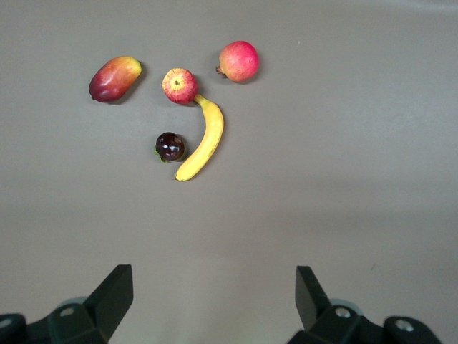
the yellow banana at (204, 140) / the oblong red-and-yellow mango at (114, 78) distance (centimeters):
22
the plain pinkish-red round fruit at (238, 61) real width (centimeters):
8
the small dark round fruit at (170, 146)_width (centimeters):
6
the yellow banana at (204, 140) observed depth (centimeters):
58
